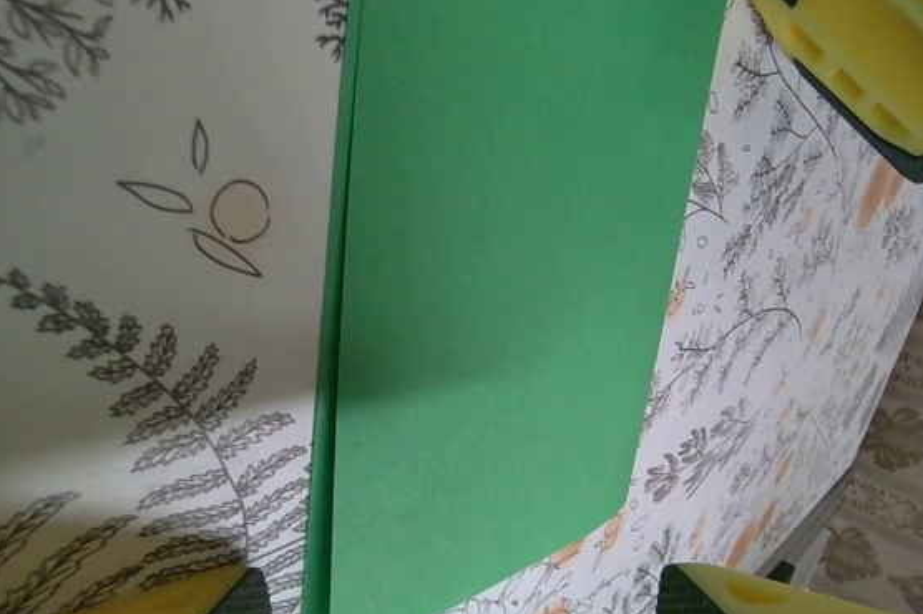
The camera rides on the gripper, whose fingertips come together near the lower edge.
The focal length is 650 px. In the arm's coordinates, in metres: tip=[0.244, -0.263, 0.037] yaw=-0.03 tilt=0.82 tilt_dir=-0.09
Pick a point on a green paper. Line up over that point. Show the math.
Green paper: at (532, 90)
Spot straight below the gripper: (360, 519)
Offset right in the image: about 0.040 m
Offset up in the image: about 0.062 m
Image right, in the arm's axes = (cos(yaw), sin(yaw)) = (cos(-0.03), sin(-0.03)) = (1.000, -0.030)
Image up, in the arm's axes = (-sin(yaw), cos(yaw)) = (0.030, 1.000)
Move = offset right * image right + offset up * image up = 0.040 * (1.000, -0.030) + 0.062 * (0.030, 1.000) = (0.042, 0.061) m
Goal = tip + move = (0.244, -0.263) + (0.042, 0.061) = (0.286, -0.202) m
Distance to move = sqrt(0.042^2 + 0.061^2) = 0.074 m
Lined up before moving (within 0.02 m)? 0.074 >= 0.02, so no
